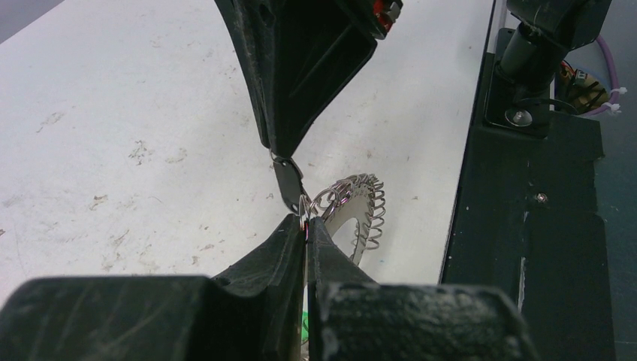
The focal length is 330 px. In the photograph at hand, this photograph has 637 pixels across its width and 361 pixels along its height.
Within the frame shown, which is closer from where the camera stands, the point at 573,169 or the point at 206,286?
the point at 206,286

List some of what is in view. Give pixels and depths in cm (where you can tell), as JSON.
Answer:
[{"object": "black-headed key", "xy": [288, 184], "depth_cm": 21.4}, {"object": "hoop", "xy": [360, 206]}]

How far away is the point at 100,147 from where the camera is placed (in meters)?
0.38

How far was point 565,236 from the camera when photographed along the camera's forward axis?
303 mm

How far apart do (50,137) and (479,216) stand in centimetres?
50.0

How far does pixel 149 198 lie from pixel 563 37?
0.46 m

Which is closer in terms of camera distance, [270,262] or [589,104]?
[270,262]

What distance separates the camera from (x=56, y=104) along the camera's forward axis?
425 mm

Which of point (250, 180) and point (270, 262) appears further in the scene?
point (250, 180)

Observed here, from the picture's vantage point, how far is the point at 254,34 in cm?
14.9

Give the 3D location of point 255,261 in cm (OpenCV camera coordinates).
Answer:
(-1.7, 2.1, 9.0)

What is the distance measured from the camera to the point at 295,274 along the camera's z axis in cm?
10.5

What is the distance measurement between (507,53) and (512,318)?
0.45m

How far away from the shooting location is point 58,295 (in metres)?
0.03

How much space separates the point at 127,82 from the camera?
0.45 metres

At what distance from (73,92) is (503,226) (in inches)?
21.67

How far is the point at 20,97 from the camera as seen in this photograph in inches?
17.09

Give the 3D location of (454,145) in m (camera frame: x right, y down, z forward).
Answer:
(0.156, -0.044, 0.367)
